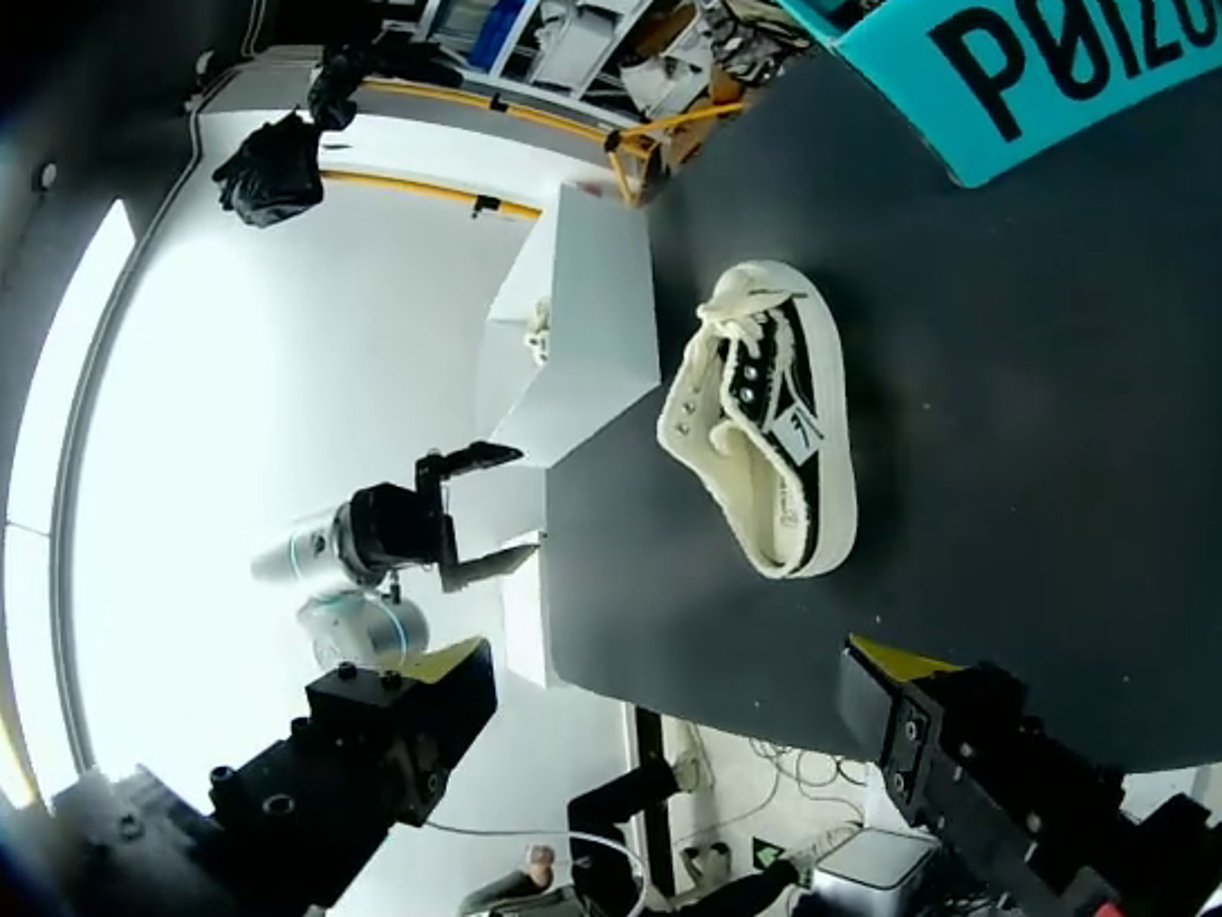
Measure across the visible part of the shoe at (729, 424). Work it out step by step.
Actual size ≈ 13.7 cm
Edge pixels: (658, 432), (845, 412)
Apparent size = √((845 - 658)² + (432 - 412)²) = 188 px
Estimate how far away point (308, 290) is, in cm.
129.8
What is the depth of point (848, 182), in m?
0.320
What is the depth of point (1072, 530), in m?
0.186
